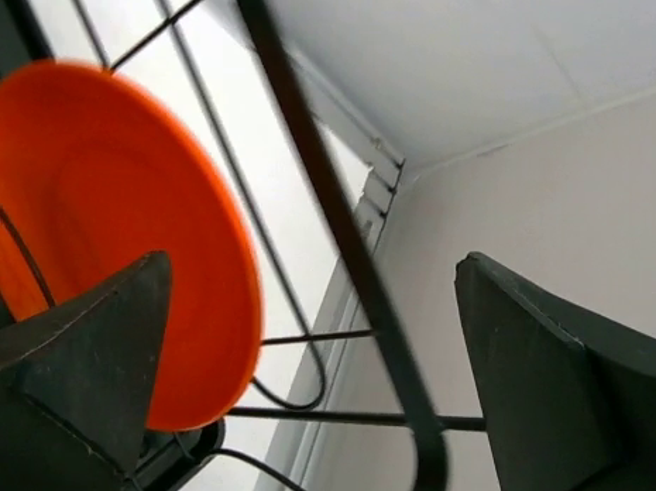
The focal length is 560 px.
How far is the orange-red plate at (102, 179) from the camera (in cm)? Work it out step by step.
Physical size: about 14.3 cm
Edges: (29, 65), (238, 399)
Size in pixels = sqrt((238 - 29)^2 + (399 - 65)^2) = 394 px
Distance from the camera = focal length * physical size / size in pixels = 560 * 14.3 / 394 = 20.3 cm
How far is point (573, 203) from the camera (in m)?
0.418
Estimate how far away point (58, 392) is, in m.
0.085
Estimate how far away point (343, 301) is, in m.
0.439
